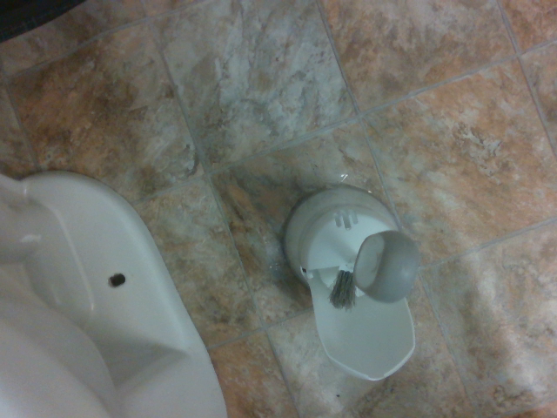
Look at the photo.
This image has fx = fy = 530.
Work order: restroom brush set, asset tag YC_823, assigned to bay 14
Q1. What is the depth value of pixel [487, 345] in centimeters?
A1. Somewhere near 62.0 centimeters.

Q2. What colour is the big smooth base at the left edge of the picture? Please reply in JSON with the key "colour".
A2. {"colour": "white"}

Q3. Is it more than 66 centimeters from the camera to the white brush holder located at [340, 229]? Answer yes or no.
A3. no

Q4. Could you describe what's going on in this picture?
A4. The view looks down on a floor of mottled brown and grey tiles. A white base, which looks like the foot of a toilet, sits on the left, and an open white holder with a grey-handled brush stands to the right of it. A dark object pokes in at the top left corner.

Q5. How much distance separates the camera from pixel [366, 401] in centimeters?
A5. Approximately 63.1 centimeters.

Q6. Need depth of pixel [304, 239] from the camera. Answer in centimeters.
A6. I'd estimate 50.6 centimeters.

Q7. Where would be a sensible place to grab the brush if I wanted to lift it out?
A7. By the rounded grey handle end, not the bristles.

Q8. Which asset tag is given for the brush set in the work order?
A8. YC_823

